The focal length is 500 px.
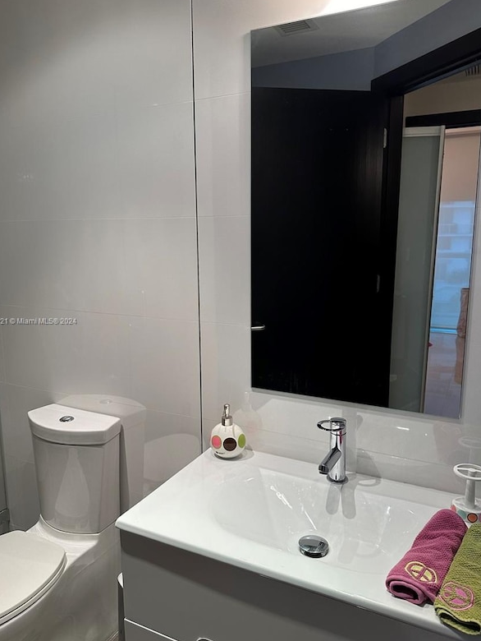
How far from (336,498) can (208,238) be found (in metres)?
0.78

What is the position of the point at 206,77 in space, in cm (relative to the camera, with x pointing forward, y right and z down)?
(139, -9, -67)

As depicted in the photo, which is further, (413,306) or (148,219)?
(148,219)

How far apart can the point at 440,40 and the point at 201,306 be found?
2.92 feet

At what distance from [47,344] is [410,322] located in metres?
1.19

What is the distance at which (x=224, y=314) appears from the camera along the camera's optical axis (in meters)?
1.47

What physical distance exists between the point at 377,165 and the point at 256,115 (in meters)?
0.36

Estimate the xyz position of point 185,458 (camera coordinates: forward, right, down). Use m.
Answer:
(1.58, -0.17, 0.44)

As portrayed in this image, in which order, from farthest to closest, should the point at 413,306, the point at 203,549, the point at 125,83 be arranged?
the point at 125,83 → the point at 413,306 → the point at 203,549

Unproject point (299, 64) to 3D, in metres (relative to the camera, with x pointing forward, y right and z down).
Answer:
(1.30, 0.15, -0.66)

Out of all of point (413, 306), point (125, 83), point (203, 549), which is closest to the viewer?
point (203, 549)

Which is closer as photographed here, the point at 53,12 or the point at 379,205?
the point at 379,205

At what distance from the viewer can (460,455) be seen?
1210mm

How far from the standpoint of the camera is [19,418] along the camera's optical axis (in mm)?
1793

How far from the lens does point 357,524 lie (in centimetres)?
118

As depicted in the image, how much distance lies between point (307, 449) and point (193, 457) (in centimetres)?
38

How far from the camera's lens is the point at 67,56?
5.11 feet

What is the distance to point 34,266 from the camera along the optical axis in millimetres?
1686

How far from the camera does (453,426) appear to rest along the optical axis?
1.21m

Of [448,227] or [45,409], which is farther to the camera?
[45,409]

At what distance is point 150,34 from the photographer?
144cm

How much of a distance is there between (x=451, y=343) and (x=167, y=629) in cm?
91

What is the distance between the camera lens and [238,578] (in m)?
1.00
